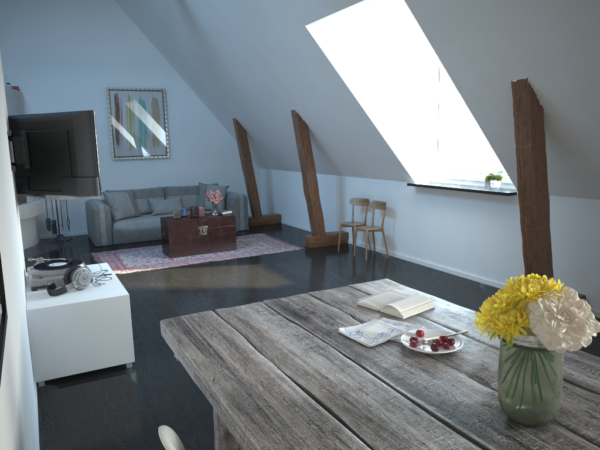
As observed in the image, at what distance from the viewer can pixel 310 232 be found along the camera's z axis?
27.5ft

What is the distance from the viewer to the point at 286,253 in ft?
22.5

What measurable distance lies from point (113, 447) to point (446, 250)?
4.08 metres

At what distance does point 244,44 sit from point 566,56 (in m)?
4.07

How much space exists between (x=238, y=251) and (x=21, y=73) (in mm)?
4457

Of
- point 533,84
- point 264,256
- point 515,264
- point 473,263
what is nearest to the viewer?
point 533,84

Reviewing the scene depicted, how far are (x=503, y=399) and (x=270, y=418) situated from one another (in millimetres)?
580

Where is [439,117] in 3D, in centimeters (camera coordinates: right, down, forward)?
(407, -314, 1515)

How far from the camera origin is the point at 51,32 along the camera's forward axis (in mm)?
8108

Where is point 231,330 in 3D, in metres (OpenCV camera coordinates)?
(-0.26, 0.39, 1.94)

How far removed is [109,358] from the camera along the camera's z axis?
11.2ft

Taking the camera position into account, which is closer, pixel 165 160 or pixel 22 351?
pixel 22 351

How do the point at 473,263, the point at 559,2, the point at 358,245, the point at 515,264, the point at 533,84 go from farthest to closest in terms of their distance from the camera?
the point at 358,245 → the point at 473,263 → the point at 515,264 → the point at 533,84 → the point at 559,2

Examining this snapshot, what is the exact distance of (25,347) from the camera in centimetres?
253

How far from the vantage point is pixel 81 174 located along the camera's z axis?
374 centimetres

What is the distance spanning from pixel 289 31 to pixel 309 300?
3906 mm

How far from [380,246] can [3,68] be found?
20.5 feet

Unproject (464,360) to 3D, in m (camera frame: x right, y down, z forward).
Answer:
(0.52, 0.43, 1.64)

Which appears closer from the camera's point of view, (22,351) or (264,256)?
(22,351)

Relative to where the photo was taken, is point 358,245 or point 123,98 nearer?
point 358,245

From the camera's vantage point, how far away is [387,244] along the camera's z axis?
21.7 feet

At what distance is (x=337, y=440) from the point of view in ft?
4.01

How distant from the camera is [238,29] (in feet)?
20.3
